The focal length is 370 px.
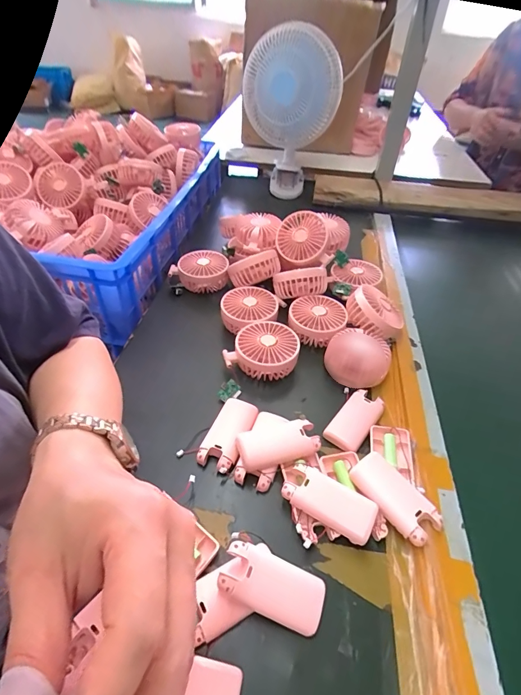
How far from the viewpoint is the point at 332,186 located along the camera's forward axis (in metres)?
0.899

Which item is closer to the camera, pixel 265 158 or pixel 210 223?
pixel 210 223

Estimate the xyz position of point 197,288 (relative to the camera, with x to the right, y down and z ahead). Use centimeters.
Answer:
(-10.8, -10.1, 64.2)

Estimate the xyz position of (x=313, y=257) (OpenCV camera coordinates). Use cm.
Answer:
(8.6, -14.5, 60.6)

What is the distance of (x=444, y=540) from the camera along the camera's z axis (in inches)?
14.25

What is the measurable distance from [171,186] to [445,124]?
108.6cm

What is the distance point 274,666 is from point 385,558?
139mm

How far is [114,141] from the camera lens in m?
0.779

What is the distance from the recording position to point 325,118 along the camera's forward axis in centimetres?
81.8

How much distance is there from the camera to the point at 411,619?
1.098 ft

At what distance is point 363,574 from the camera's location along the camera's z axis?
359 mm

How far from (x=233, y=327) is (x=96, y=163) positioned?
1.768 feet

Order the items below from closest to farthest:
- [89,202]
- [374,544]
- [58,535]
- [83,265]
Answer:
[58,535] < [374,544] < [83,265] < [89,202]

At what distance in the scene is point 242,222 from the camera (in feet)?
2.288

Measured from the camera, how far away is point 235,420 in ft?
1.565

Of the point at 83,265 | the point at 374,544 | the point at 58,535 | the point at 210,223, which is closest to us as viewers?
the point at 58,535

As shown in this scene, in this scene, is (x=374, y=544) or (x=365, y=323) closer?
(x=374, y=544)

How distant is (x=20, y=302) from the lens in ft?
0.935

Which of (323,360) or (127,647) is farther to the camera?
(323,360)

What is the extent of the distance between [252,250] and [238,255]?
0.037 m

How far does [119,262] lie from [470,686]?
0.591 m

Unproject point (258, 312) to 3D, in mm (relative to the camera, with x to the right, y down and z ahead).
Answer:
(-3, -52, 566)

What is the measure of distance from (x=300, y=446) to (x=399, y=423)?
14.5cm
